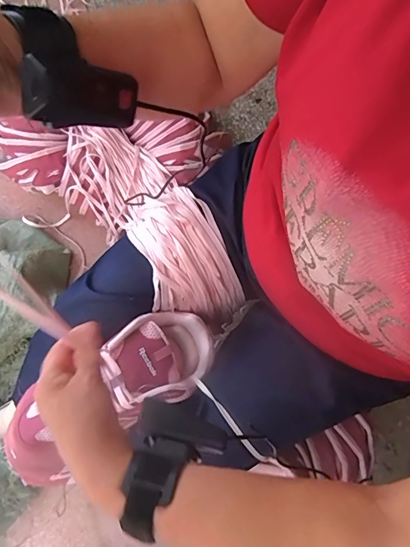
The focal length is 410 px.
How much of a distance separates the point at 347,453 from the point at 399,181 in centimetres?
51.4

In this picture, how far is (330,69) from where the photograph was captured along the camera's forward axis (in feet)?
0.72

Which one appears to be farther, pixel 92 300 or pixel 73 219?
pixel 73 219

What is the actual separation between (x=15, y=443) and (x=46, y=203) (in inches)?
25.47

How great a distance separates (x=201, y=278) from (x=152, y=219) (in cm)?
9.7

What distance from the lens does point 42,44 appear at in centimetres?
23.4

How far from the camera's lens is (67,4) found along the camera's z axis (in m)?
1.10

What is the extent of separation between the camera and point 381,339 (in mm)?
263

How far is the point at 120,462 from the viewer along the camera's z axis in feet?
0.94

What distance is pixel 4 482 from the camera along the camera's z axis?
747 mm

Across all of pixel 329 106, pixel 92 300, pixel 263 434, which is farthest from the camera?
pixel 92 300

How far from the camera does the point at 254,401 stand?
0.47 meters

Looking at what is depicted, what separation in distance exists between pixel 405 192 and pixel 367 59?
0.07 metres

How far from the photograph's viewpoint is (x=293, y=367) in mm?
478

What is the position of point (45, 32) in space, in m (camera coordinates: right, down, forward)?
(-0.096, -0.144, 0.236)

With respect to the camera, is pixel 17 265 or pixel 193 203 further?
pixel 17 265

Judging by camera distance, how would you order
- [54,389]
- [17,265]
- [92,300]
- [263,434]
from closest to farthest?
[54,389] < [263,434] < [92,300] < [17,265]

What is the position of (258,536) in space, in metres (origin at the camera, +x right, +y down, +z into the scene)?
(0.030, 0.148, 0.237)

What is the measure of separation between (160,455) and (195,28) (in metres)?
0.31

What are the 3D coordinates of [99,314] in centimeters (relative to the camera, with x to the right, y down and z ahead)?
(-12.8, 5.0, 49.6)

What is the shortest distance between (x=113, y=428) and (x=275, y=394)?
0.730 ft

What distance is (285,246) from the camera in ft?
1.24

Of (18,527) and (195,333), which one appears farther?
(18,527)
